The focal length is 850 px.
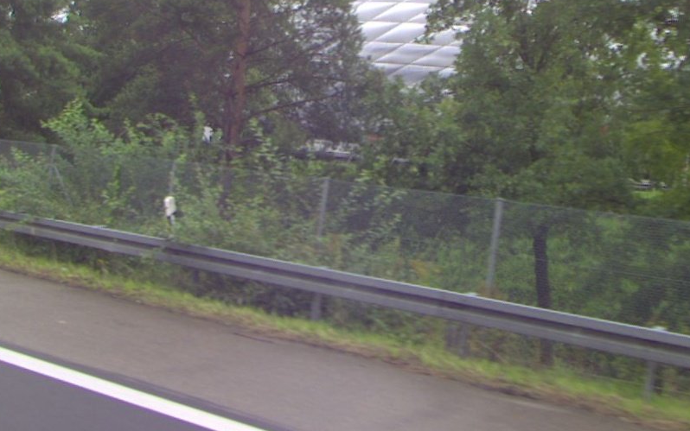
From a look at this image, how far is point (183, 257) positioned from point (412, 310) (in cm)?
346

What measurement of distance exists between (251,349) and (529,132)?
38.8ft

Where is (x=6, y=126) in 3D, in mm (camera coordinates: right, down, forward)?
(-9710, -2445, 23882)

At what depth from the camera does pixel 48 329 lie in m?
8.26

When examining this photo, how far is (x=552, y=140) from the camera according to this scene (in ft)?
59.3

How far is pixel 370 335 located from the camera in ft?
32.9

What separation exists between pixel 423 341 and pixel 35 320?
4.51 m

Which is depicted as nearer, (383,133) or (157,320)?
(157,320)

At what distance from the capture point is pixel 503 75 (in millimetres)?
18927

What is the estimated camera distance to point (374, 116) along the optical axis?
60.7 ft

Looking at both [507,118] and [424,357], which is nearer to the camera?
[424,357]

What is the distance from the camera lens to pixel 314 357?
8854mm

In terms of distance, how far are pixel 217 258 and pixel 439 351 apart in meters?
3.24

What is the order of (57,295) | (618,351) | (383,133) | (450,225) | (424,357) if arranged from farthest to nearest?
(450,225)
(383,133)
(57,295)
(424,357)
(618,351)

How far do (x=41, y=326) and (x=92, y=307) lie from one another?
1.75 m

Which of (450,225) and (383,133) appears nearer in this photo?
(383,133)

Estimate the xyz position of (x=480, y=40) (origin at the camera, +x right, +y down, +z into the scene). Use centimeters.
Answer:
(311, -393, 1998)

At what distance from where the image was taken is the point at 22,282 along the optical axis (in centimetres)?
1125

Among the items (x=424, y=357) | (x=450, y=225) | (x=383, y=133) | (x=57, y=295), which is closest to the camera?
(x=424, y=357)

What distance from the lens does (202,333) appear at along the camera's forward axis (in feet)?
30.3

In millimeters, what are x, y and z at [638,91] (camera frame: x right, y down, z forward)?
(4612, -1880, 13729)

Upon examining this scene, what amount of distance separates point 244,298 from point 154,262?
2077mm

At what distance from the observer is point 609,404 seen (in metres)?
8.26
